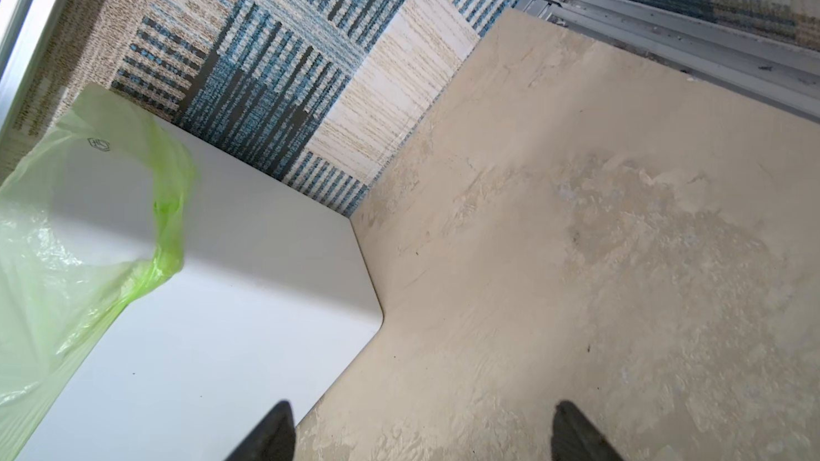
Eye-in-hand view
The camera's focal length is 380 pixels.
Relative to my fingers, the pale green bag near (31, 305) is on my left.
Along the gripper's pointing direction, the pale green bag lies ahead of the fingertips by fourteen centimetres.
